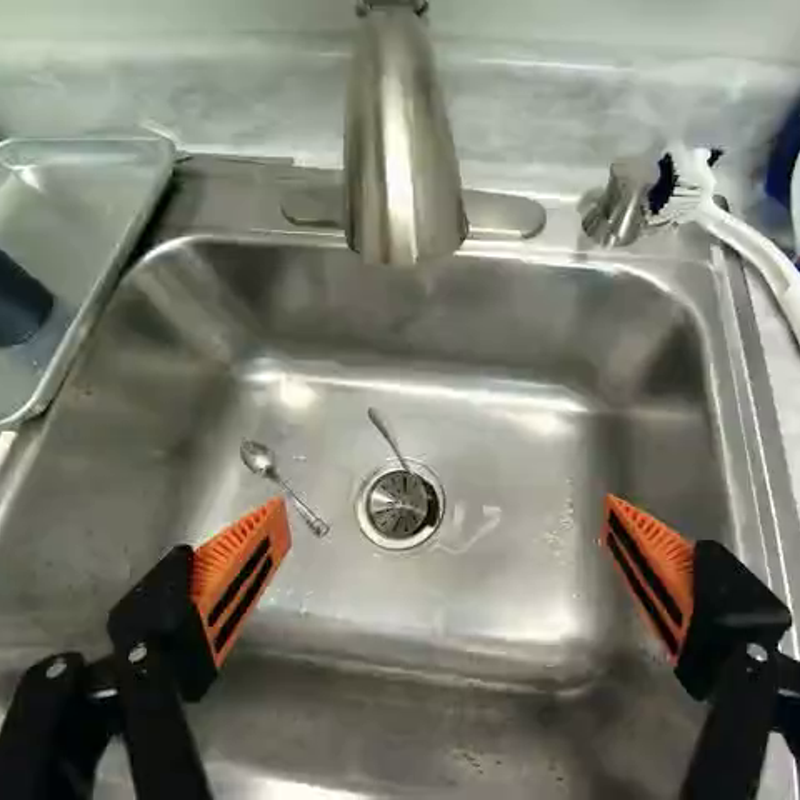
Operator: If the picture were flipped upside down, would the round drain be above the faucet?
Robot: yes
Operator: A scan reads the image's pixels row by row starting from the top. Which does it reach first, the faucet or the round drain?
Robot: the faucet
Operator: With only the camera's flash lighting them and equally reflective surfaces, which should I tell someone will look dimmer, the faucet or the round drain?
Robot: the round drain
